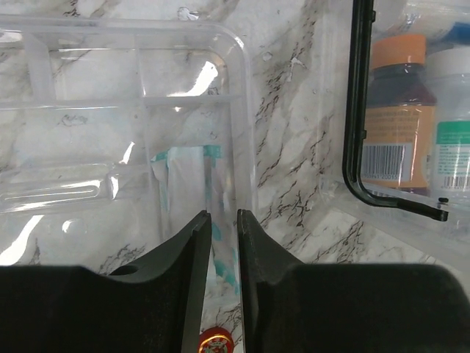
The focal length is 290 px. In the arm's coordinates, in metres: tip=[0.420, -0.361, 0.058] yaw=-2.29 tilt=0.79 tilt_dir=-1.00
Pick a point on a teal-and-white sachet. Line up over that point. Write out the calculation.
Teal-and-white sachet: pixel (180, 191)
Spot straight below the gripper: (214, 206)
Offset right in the image ~ -0.020 m
Offset up in the image ~ 0.009 m
Image right, in the arm's axes = (cos(yaw), sin(yaw)) = (cos(-2.29), sin(-2.29)) = (-0.659, -0.752)
Image up, in the arm's axes = (-sin(yaw), cos(yaw)) = (0.752, -0.659)
Move = offset right * image right + offset up * image up = -0.020 * (-0.659, -0.752) + 0.009 * (0.752, -0.659) = (0.020, 0.009) m
Goal = tip + move = (0.420, -0.361) + (0.020, 0.009) = (0.440, -0.352) m
Distance to move = sqrt(0.020**2 + 0.009**2) = 0.022 m
Lined up before moving (within 0.02 m)? 0.022 >= 0.02, so no
